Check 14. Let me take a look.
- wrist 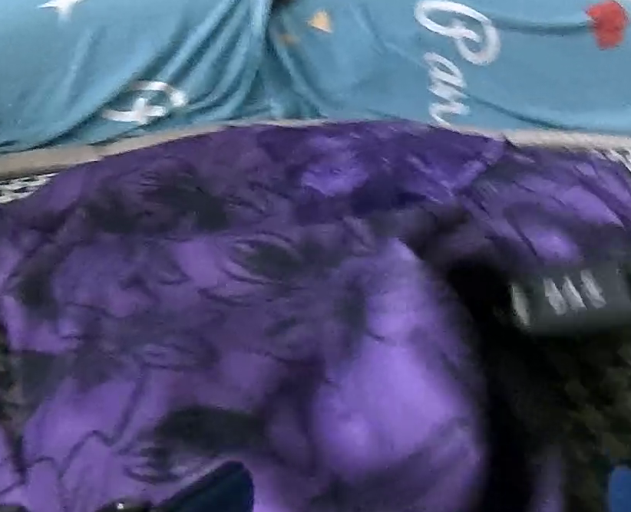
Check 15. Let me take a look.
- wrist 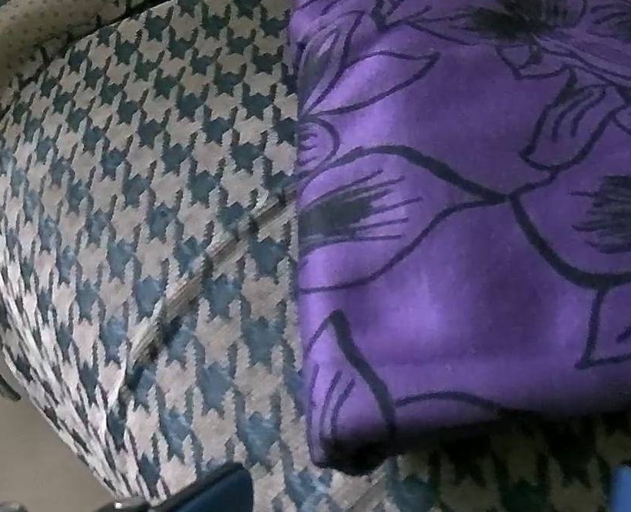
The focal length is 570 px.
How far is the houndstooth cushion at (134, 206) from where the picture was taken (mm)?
231
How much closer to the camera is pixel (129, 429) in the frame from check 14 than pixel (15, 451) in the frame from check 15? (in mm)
403
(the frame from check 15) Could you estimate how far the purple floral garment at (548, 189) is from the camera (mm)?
152
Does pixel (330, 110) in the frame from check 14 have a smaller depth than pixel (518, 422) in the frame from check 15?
No.
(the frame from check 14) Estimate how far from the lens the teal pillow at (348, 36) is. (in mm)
487
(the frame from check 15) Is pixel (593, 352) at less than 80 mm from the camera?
No.
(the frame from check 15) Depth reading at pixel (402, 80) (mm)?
178
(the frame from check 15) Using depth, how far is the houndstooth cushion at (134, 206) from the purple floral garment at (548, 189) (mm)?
162
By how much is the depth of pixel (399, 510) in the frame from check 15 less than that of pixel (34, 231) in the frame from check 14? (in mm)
152
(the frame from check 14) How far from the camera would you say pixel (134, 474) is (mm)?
187
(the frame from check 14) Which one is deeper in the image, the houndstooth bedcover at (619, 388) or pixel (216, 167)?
pixel (216, 167)
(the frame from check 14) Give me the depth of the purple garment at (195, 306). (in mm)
290
